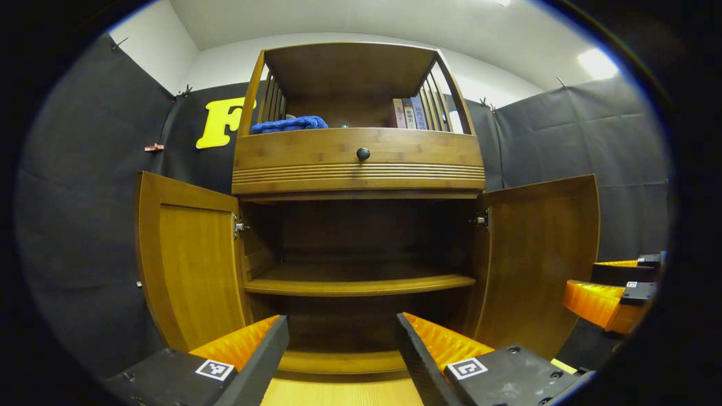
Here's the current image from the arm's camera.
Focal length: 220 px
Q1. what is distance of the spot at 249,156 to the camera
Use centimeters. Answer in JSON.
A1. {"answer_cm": 42.4}

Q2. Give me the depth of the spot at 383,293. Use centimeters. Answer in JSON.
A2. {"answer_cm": 41.9}

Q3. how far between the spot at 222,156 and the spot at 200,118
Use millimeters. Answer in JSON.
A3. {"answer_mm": 321}

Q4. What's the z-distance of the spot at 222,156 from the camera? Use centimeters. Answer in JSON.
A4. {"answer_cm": 81.0}

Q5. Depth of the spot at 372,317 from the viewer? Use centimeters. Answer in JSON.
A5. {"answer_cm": 74.5}

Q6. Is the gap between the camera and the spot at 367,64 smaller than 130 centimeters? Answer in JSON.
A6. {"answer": true}

